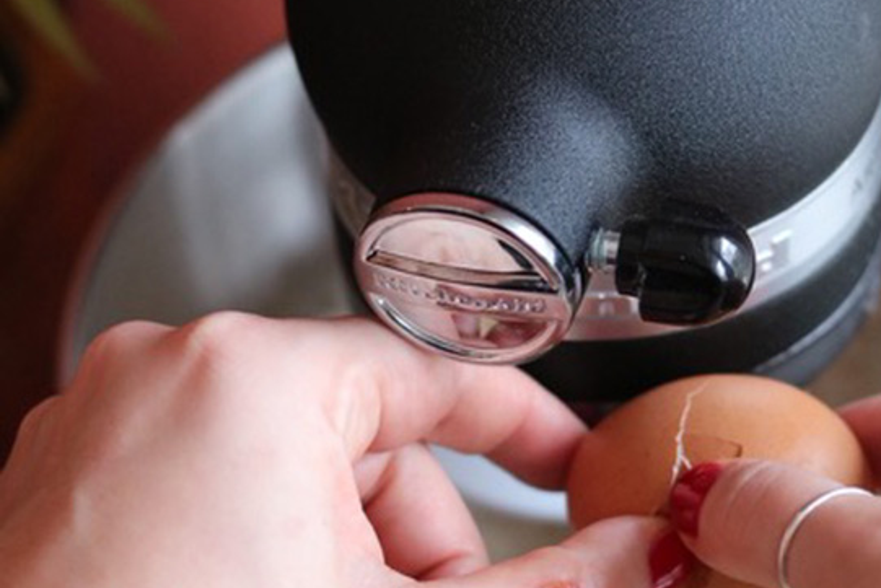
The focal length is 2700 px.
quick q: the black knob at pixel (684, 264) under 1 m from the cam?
Yes
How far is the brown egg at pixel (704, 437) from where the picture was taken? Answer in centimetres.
Depth: 54.7 cm.
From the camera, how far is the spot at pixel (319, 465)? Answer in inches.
Close to 20.0 in.
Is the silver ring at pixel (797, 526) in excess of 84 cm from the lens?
No
